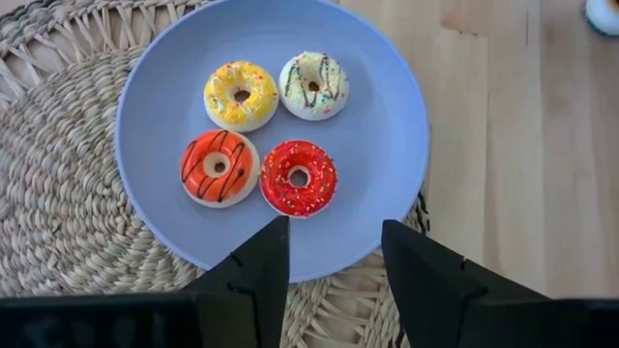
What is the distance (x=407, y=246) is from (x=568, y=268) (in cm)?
22.0

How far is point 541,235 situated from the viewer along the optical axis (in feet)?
0.753

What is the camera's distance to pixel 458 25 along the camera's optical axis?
0.868 ft

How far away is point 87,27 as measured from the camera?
23.3 cm

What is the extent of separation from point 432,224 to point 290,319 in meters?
0.118

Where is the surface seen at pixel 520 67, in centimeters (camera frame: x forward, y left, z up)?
(26.0, -17.5, 9.2)

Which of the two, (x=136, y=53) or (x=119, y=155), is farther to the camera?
(x=136, y=53)

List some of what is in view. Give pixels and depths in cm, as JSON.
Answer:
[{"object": "lavender plate", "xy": [388, 126], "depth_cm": 22.3}, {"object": "woven mat", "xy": [67, 193], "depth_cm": 20.4}]

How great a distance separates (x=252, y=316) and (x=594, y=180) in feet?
0.982

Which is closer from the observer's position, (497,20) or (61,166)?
(61,166)

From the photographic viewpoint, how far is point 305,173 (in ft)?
0.669

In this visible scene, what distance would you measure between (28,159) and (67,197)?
4.0 centimetres

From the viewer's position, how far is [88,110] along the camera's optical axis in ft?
0.717

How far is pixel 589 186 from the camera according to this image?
0.792ft

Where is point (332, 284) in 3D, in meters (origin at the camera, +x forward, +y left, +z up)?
(0.206, -0.013, -0.071)

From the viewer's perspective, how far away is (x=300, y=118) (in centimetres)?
22.2

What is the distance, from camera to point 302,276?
17.8 centimetres

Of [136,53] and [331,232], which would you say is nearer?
[331,232]
